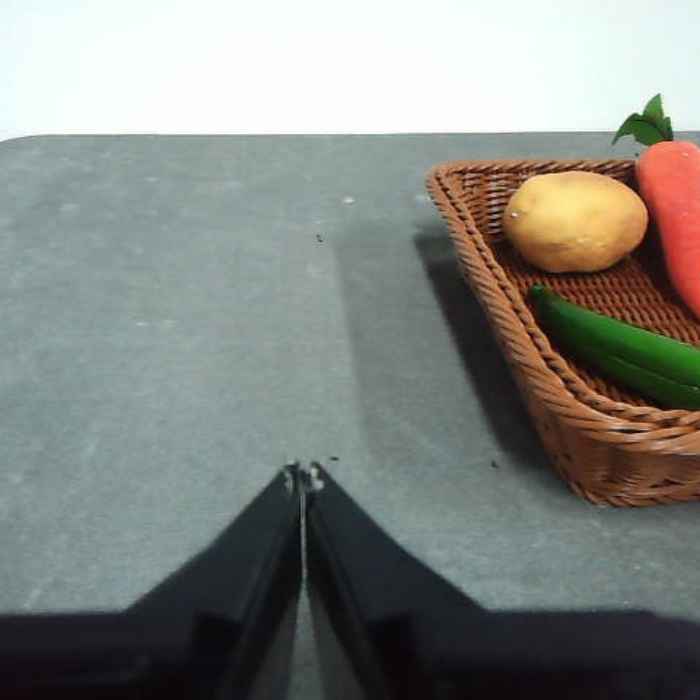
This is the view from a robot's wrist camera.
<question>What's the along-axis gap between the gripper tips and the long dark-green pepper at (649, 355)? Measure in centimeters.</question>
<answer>Around 17.5cm to go.</answer>
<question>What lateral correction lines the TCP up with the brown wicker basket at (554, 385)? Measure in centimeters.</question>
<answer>Looks like 9.6cm right.</answer>
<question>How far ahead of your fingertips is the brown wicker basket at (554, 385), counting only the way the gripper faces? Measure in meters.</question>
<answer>0.118m more.</answer>
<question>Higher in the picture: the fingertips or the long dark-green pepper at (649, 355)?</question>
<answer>The long dark-green pepper at (649, 355) is higher in the picture.</answer>
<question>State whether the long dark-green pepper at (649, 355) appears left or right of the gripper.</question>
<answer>The answer is right.</answer>
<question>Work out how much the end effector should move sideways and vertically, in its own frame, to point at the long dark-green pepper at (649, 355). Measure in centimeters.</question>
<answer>It's 16.2cm right and 3.9cm down in the gripper's frame.</answer>
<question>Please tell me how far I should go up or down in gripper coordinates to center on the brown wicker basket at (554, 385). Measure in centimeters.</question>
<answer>For the arm to point straight at the brown wicker basket at (554, 385), its up/down shift in the end effector's frame is 2.9cm down.</answer>
